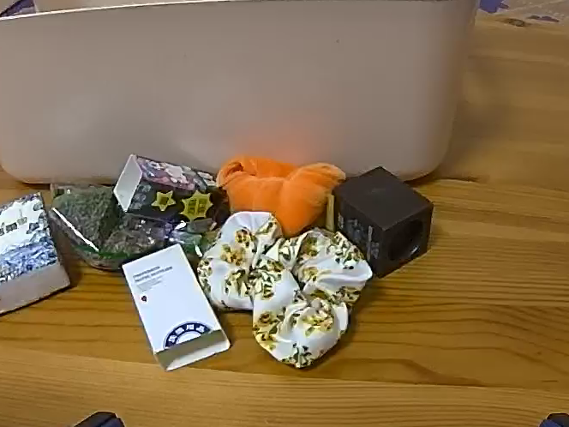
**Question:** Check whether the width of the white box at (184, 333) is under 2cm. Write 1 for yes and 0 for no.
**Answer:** 0

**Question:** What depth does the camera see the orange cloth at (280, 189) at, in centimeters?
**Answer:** 31.9cm.

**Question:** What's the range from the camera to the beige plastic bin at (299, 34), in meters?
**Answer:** 0.284m.

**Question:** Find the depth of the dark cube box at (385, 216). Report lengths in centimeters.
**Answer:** 30.2cm.

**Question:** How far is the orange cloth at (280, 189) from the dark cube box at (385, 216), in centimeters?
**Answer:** 5.6cm.

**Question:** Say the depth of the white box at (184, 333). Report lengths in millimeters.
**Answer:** 272mm.

